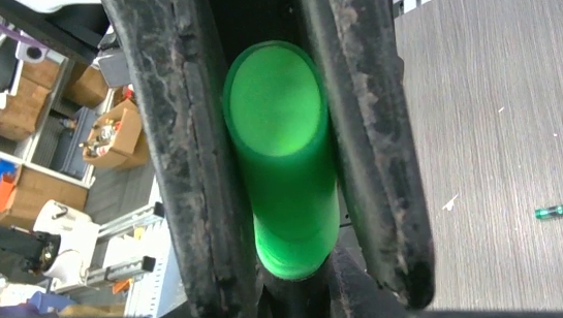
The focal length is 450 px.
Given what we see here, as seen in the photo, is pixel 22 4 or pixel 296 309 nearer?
pixel 296 309

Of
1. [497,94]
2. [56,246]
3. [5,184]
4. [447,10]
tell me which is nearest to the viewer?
[497,94]

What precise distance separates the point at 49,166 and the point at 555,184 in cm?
409.6

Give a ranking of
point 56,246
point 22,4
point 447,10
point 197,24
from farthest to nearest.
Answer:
point 56,246
point 447,10
point 22,4
point 197,24

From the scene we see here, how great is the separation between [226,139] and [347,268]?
6.2 cm

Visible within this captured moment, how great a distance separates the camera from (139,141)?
3.139 m

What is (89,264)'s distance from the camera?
3.508ft

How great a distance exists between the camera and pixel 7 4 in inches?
14.72

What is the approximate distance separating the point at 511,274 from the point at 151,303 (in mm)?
652

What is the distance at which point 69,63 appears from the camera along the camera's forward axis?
404.7 cm

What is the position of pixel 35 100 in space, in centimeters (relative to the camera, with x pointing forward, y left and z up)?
(366.8, 194.3, 45.8)

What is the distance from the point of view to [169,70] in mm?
51

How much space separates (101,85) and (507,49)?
3.925m

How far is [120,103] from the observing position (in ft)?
11.236

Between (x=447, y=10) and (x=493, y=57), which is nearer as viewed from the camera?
(x=493, y=57)

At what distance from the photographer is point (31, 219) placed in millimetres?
3379

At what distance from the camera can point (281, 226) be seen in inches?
2.67

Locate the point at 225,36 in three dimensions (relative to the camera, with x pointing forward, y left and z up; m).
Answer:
(0.067, 0.008, 0.018)

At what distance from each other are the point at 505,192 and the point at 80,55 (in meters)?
0.440

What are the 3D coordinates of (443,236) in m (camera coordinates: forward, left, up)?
(0.481, -0.180, -0.086)

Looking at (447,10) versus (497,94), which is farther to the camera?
(447,10)

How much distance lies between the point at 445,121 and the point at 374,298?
49.8 cm

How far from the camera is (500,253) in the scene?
16.90 inches
